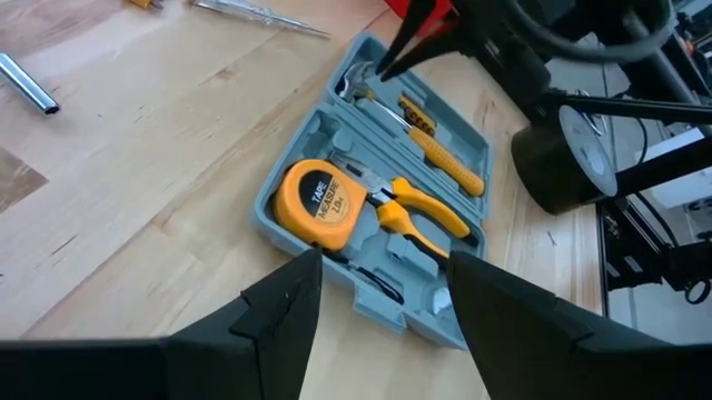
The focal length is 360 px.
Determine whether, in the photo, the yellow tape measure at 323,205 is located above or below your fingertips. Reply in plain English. The yellow tape measure at 323,205 appears above the fingertips in the photo.
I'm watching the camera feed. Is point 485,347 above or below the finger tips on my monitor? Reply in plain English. In the camera image, point 485,347 is below the finger tips.
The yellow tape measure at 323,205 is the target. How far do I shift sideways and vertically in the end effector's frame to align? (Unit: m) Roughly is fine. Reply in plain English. The alignment correction needed for the yellow tape measure at 323,205 in the gripper's frame is 0.03 m left and 0.03 m down.
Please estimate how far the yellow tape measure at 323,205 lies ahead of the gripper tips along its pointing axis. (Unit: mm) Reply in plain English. Counting only the direction the gripper points, the yellow tape measure at 323,205 is ahead of the jaw tips by 132 mm.
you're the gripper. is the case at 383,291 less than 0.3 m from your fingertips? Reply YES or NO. YES
